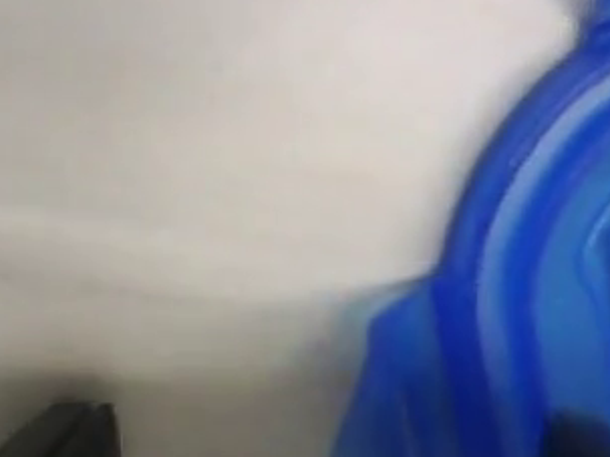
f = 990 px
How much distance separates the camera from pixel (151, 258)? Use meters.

Maybe 0.119 meters.

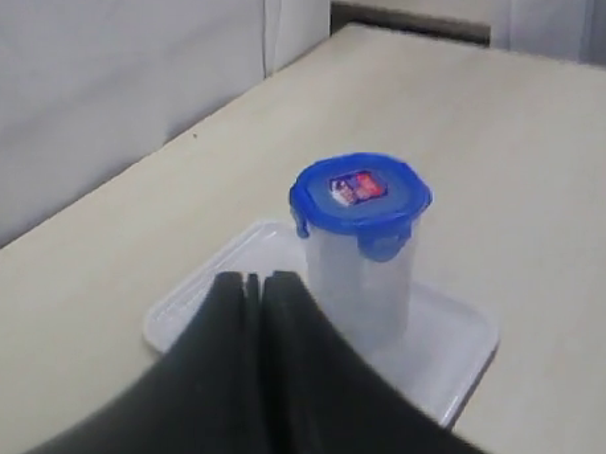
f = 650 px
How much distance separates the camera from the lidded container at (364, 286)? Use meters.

Maybe 0.453 meters.

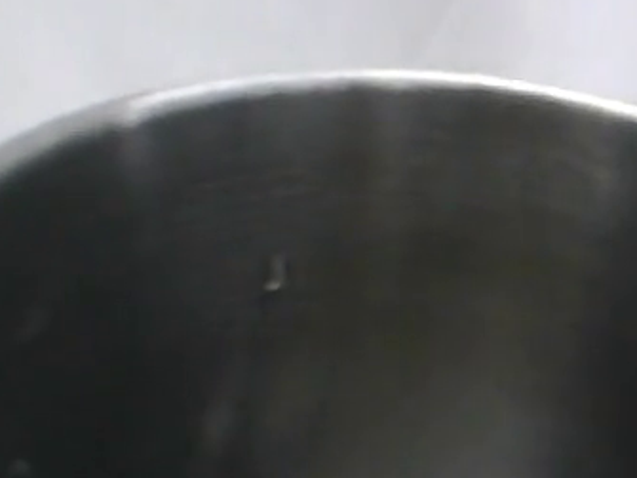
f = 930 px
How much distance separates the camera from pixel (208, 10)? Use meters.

Maybe 0.233 meters.

